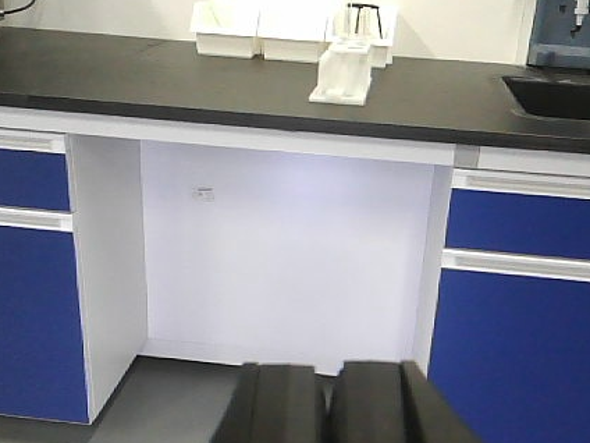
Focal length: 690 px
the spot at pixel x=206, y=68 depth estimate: 1.5 m
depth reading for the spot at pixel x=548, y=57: 1.6 m
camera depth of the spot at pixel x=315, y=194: 1.6 m
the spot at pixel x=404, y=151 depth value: 1.1 m
